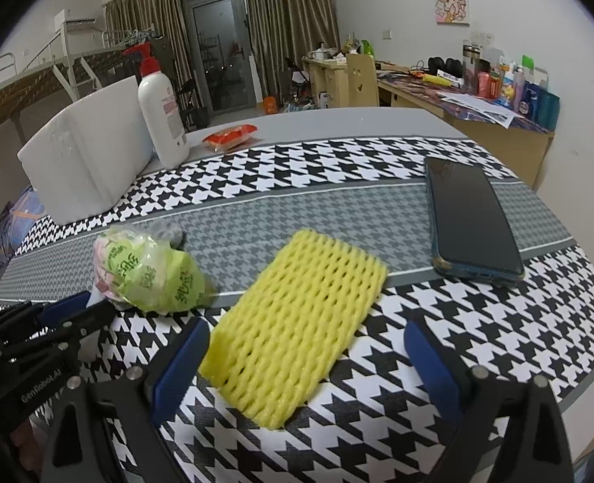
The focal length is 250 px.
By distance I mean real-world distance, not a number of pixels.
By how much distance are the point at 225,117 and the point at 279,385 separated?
3805 millimetres

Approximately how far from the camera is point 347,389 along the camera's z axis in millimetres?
106

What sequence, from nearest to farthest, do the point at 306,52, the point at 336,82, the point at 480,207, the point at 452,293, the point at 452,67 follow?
the point at 452,293
the point at 480,207
the point at 452,67
the point at 336,82
the point at 306,52

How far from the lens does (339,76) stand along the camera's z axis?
1.387 meters

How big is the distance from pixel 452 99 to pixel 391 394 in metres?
0.764

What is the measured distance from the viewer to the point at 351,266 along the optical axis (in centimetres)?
14.1

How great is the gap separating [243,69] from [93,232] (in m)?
3.784

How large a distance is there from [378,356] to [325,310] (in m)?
0.038

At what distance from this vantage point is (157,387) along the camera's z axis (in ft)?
0.202

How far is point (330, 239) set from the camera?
15.7 cm

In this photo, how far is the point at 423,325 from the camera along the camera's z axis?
0.313 ft

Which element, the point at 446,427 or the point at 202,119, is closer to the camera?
the point at 446,427

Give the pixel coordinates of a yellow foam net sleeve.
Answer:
(297, 322)

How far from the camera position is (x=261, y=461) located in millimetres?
82

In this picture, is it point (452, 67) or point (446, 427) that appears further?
point (452, 67)

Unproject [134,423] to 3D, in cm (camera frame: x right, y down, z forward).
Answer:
(-4.5, 4.9, 4.3)

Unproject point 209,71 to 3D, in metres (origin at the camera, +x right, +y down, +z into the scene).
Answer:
(-1.330, -2.563, 2.954)

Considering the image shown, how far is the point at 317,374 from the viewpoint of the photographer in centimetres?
10.5

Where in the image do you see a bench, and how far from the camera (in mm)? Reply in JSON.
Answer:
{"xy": [346, 119], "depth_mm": 377}
